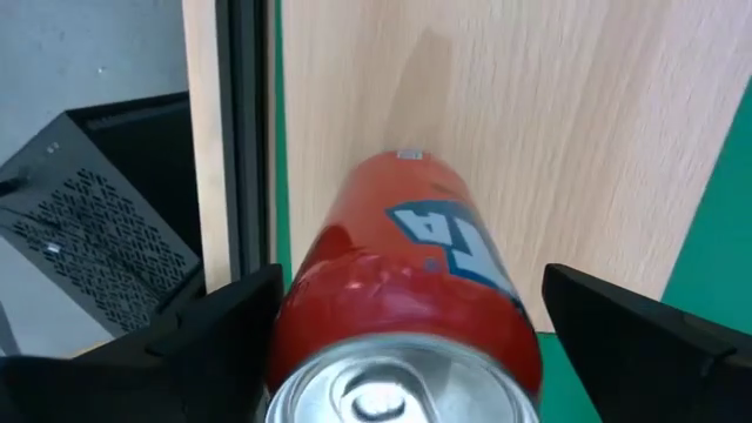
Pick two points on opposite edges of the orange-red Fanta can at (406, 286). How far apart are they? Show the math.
Real size ≈ 4.7 cm
Edges: (291, 286), (514, 286)
Size in pixels = 514 − 291 = 223 px
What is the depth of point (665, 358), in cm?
6.7
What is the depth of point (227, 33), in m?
0.16
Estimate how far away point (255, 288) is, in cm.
8.8
